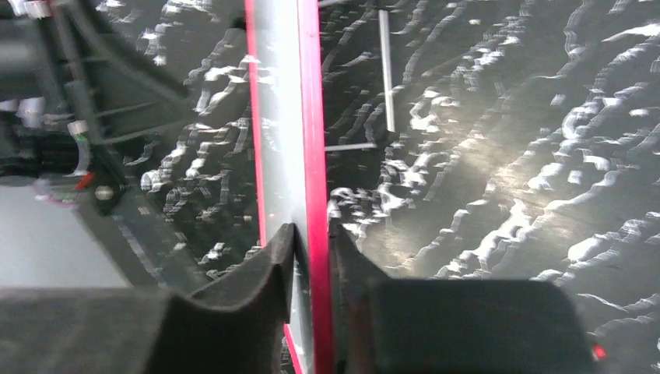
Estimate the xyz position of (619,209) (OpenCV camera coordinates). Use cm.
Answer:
(24.7, 1.6, 28.5)

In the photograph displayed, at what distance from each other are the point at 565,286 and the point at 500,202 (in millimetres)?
94

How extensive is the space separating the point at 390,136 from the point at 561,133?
151 millimetres

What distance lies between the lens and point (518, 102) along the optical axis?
0.303 meters

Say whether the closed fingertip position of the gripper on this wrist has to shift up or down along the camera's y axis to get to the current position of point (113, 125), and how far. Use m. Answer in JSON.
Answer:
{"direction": "up", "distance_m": 0.070}

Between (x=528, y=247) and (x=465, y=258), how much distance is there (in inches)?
2.20

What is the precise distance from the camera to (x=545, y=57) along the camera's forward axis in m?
0.293

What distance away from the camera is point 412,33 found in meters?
0.328

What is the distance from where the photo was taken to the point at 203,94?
1.359ft

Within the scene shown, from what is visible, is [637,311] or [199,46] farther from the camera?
[199,46]

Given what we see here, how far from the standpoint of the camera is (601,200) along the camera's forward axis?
0.289 meters

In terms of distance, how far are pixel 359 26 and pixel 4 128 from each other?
1.369 feet

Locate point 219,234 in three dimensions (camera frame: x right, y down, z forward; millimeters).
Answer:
(-139, 56, 424)

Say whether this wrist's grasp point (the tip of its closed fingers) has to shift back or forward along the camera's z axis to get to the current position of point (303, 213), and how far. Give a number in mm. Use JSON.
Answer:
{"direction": "back", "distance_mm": 38}

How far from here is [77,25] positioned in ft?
0.735

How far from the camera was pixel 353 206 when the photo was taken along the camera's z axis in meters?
0.363

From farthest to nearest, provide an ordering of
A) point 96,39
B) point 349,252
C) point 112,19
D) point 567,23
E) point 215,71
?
point 112,19
point 215,71
point 567,23
point 96,39
point 349,252

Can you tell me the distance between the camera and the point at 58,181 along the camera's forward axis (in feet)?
1.655

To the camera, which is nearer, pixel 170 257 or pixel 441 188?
pixel 441 188

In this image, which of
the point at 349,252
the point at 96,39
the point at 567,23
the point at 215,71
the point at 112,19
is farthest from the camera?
the point at 112,19

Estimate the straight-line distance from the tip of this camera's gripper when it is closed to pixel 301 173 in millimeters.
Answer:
45

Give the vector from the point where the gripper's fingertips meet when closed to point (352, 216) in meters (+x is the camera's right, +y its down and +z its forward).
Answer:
(0.032, 0.010, 0.215)

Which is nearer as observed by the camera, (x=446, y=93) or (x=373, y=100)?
(x=446, y=93)

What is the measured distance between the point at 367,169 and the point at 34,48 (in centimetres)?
28.0

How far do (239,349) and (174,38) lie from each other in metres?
0.462

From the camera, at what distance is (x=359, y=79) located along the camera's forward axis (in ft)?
1.145

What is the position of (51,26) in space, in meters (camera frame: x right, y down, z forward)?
(-0.189, -0.111, 0.226)
